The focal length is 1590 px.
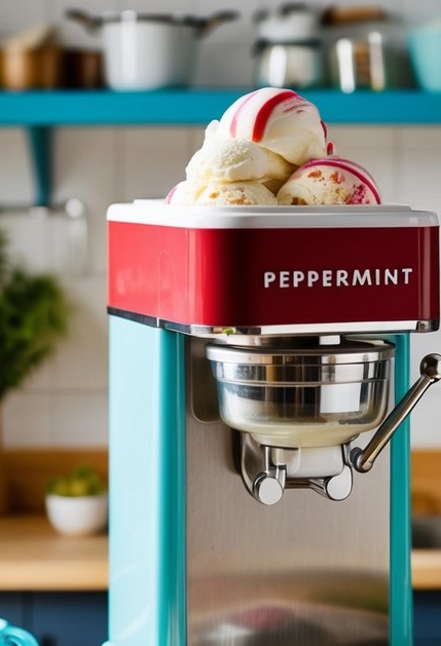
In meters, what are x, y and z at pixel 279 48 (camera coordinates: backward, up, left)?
(-3.07, 0.52, -0.11)

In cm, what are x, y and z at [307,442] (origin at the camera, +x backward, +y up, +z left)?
(-141, -11, -8)

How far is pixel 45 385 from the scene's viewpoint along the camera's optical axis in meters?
3.35

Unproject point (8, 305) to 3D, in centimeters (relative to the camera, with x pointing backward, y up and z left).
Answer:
(-320, 3, 42)

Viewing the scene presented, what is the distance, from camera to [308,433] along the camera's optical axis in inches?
54.7

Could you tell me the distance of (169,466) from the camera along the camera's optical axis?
1.46 metres

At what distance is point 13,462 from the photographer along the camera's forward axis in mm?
3347

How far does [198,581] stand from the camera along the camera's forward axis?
1469 mm

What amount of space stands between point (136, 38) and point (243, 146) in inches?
66.0

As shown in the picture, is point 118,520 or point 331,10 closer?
point 118,520

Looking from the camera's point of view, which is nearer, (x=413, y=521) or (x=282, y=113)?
(x=282, y=113)

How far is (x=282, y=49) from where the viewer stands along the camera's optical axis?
3064 millimetres

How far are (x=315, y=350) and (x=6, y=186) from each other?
2.08 metres

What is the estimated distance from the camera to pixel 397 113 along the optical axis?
3040 millimetres

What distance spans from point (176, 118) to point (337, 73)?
35cm

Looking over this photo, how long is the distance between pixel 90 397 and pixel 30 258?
12.5 inches

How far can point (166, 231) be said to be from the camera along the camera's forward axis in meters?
1.42

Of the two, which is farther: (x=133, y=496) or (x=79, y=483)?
(x=79, y=483)

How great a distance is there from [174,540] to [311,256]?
0.31 metres

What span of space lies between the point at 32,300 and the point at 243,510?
1830 mm

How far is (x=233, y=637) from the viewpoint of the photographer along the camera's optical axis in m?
1.48
